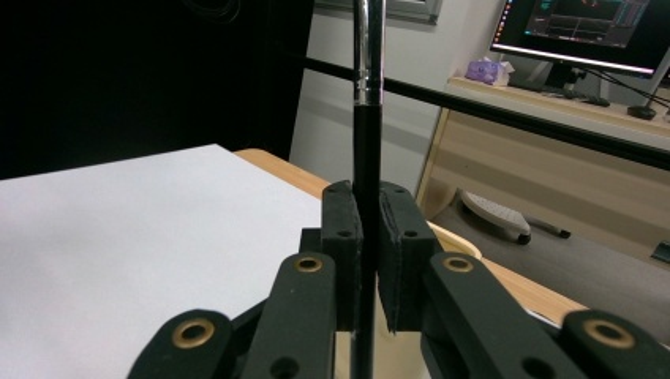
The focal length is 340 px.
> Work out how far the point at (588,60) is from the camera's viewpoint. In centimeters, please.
That's 135.8 centimeters.
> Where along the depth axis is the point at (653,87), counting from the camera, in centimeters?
It's roughly 127.9 centimeters from the lens.
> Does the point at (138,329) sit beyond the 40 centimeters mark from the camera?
No
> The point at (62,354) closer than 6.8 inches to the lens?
No
